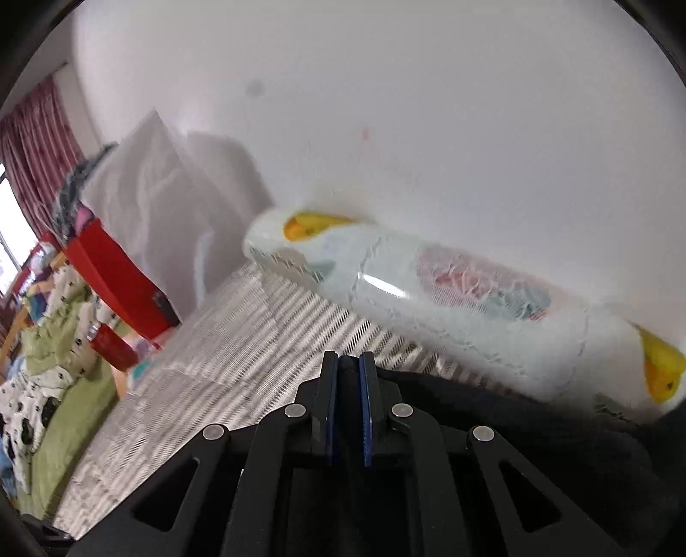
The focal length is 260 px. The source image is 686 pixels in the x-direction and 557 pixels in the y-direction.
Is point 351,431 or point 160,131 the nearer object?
point 351,431

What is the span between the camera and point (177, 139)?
7.67 inches

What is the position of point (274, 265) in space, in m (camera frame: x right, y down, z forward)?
(-0.051, -0.019, 0.180)

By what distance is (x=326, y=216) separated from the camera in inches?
6.53

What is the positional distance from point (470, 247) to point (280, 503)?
133 millimetres

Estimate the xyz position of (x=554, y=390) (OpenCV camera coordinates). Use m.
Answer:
(0.091, 0.043, 0.083)

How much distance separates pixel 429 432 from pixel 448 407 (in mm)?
33

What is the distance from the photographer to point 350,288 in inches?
5.34

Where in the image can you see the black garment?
[493,411]

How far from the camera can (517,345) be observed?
91mm

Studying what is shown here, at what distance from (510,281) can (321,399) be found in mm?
93

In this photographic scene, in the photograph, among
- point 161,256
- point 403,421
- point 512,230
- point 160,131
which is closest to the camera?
point 403,421

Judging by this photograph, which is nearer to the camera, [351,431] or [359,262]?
[351,431]

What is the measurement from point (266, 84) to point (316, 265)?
137mm

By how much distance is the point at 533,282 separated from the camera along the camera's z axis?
0.324 feet

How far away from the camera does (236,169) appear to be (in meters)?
0.235

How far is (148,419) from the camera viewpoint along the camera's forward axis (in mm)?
126

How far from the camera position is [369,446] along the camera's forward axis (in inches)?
2.60

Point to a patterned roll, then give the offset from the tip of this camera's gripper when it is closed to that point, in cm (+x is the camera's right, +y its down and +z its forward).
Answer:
(450, 296), offset (4.4, -3.5, -2.1)
